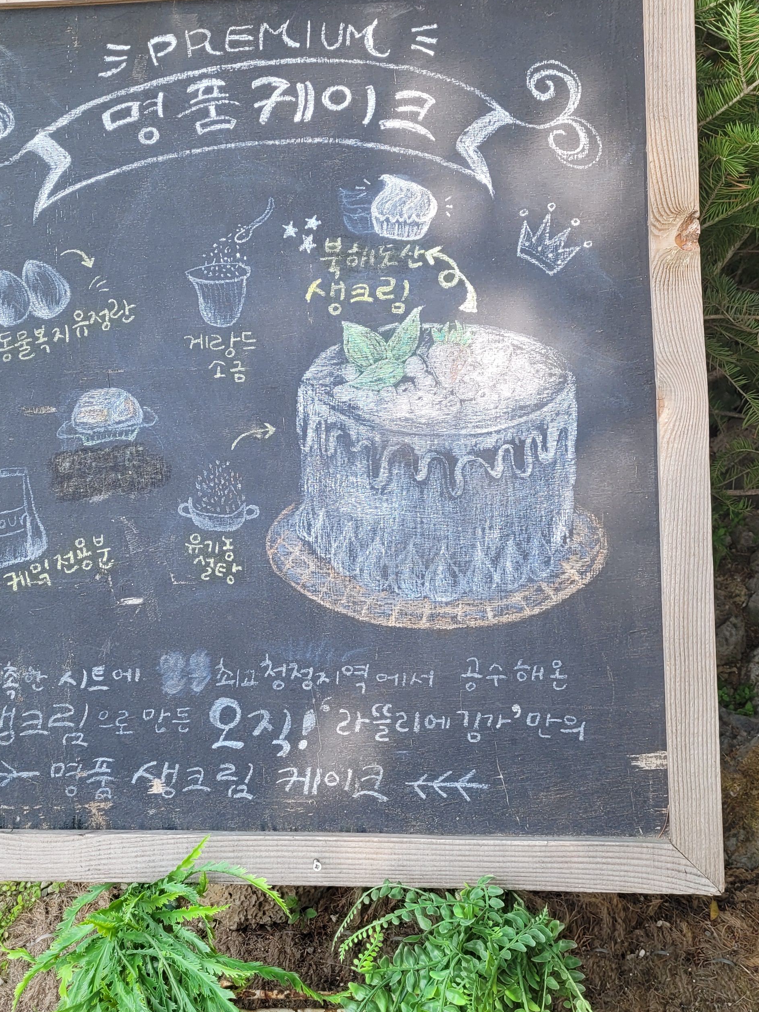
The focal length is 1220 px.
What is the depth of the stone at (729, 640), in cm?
246.5
